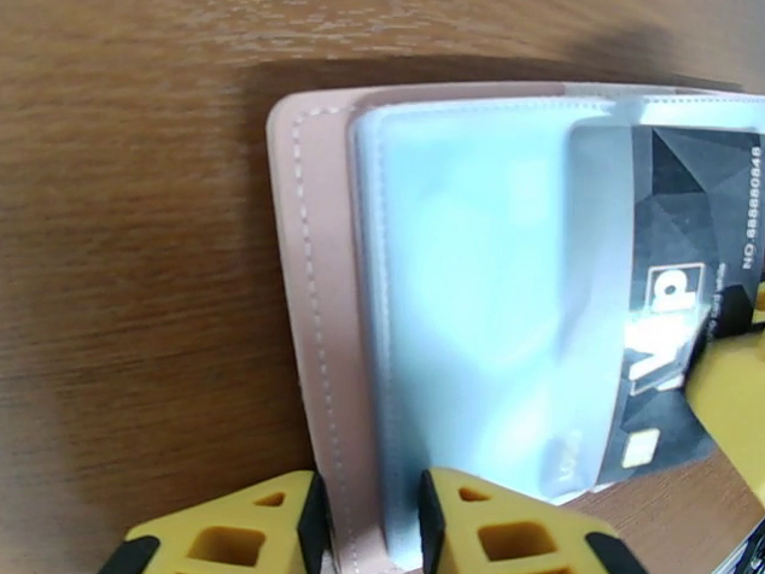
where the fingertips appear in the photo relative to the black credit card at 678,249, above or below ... Below
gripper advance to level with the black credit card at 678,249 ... 2.0 centimeters
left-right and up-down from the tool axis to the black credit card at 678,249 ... Right by 5.8 centimeters, up by 4.0 centimeters
